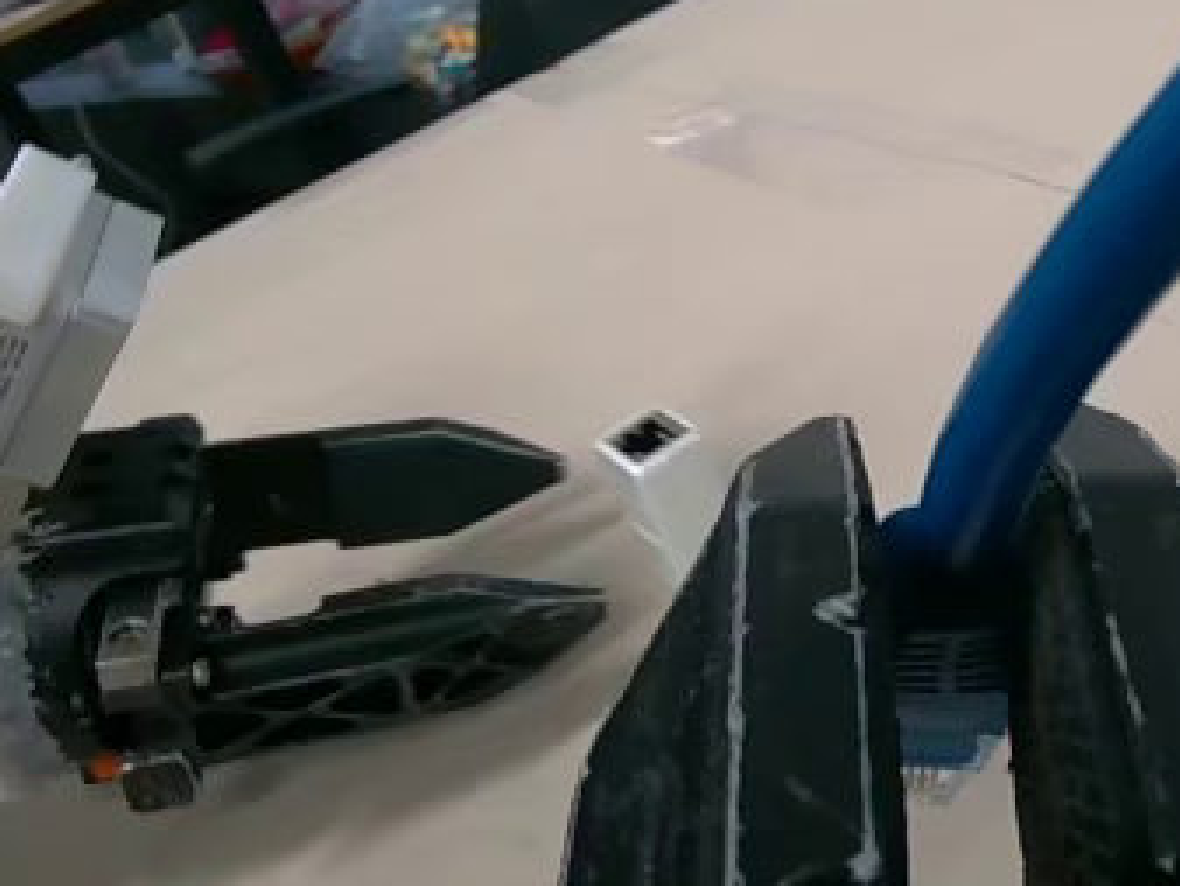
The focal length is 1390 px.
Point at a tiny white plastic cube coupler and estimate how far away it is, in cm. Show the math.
Position in the image: (660, 471)
Opposite edges: (632, 514), (715, 462)
Size in the image = sqrt((715 - 632)^2 + (514 - 462)^2) = 98 px
True size: about 1.8 cm
Depth = focal length * true size / size in the image = 1390 * 1.8 / 98 = 25.5 cm
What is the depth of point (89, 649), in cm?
22.5
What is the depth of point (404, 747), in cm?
25.1
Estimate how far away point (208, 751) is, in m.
0.240
